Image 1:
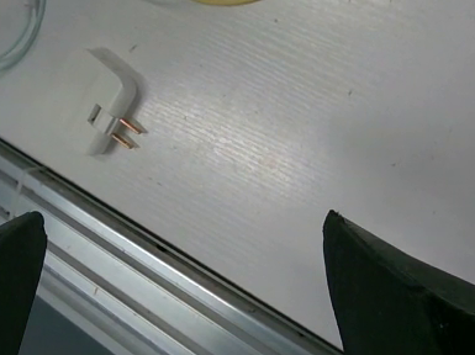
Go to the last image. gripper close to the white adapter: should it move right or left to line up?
left
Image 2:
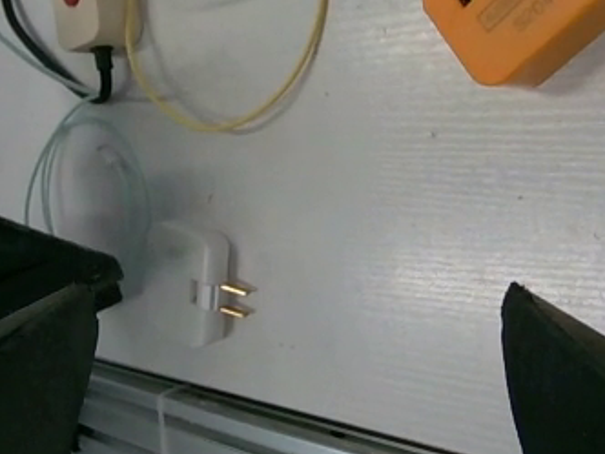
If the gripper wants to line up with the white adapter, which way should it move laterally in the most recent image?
left
